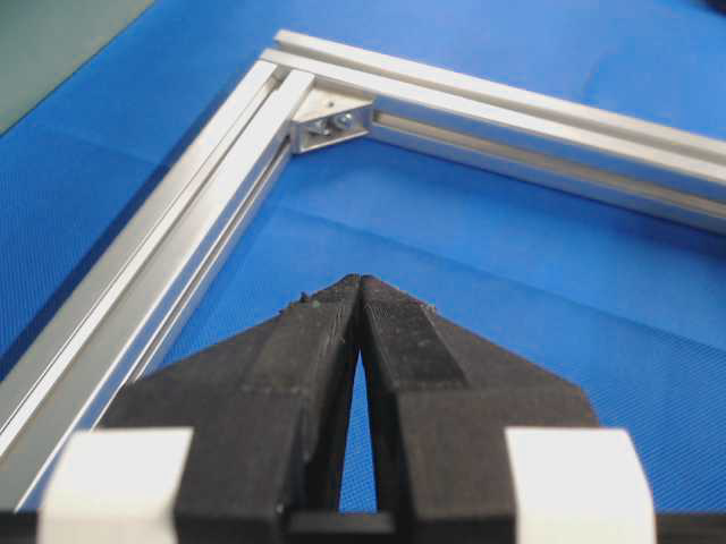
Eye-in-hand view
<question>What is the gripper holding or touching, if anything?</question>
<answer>The gripper is not holding anything.</answer>
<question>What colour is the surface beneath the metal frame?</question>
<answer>Bright blue</answer>
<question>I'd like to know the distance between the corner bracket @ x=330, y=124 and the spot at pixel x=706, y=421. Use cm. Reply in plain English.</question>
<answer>Somewhere around 20.0 cm.</answer>
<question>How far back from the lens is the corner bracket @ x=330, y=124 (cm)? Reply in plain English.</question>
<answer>About 33.7 cm.</answer>
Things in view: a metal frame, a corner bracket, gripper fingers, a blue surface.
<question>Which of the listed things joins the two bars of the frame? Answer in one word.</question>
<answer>Bracket</answer>
